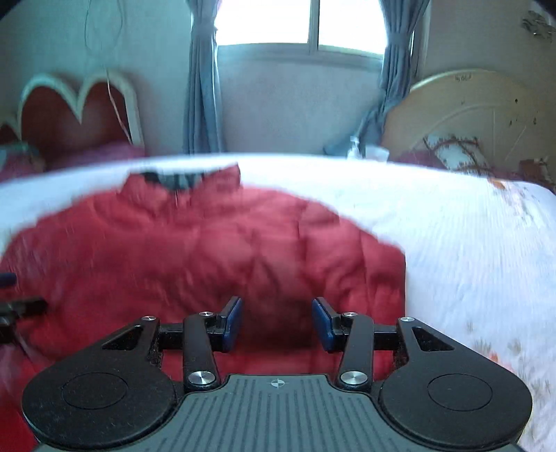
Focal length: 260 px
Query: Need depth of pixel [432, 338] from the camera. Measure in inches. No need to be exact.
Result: About 3 in
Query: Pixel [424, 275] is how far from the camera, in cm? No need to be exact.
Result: About 26 cm
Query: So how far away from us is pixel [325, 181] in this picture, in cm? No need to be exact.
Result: About 41 cm
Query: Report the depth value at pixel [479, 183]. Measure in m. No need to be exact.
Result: About 0.46 m
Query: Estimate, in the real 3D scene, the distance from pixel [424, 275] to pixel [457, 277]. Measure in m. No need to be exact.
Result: About 0.05 m
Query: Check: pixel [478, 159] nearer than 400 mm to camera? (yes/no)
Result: No
